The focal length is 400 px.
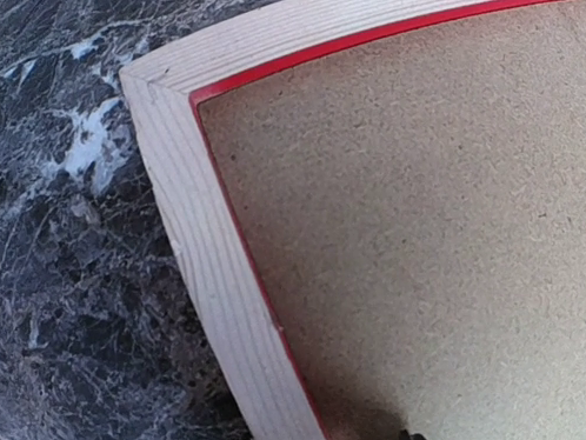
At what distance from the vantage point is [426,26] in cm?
10.1

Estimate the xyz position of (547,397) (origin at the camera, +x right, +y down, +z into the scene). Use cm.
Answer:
(7.3, 5.0, 9.1)

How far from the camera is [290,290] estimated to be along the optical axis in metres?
0.098

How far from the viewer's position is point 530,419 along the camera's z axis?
3.59 inches

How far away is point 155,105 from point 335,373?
8.1cm

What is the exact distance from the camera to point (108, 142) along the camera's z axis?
11.0 centimetres

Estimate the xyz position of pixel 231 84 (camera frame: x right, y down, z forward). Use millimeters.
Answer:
(-16, -35, 100)

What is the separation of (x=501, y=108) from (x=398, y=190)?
39 millimetres

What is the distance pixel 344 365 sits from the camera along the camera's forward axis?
96mm

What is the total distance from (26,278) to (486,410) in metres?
0.141

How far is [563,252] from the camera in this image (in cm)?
9.5

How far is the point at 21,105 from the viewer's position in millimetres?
112

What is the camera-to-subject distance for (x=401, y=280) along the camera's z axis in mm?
97

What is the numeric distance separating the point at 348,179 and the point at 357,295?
29 mm

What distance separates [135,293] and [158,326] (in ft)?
0.037

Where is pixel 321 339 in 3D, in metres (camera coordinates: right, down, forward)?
(0.007, 0.029, 0.096)

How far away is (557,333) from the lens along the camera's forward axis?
9.3 cm

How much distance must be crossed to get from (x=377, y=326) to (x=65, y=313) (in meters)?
0.090
